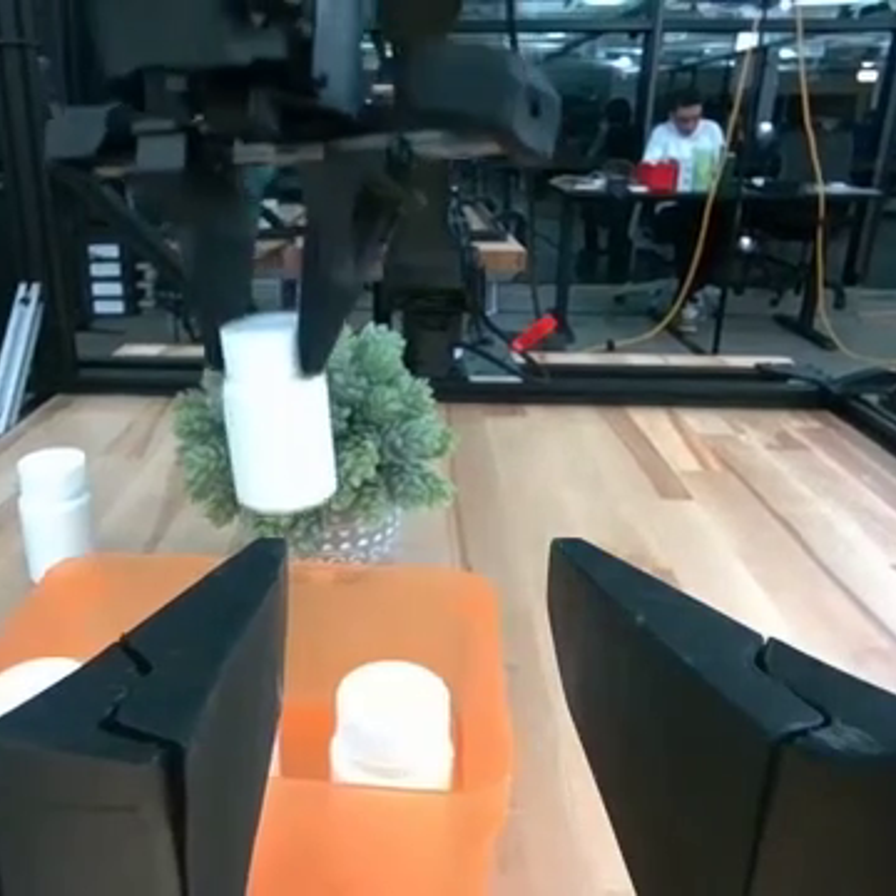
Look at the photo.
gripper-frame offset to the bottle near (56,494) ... left 17 centimetres, down 12 centimetres, forward 30 centimetres
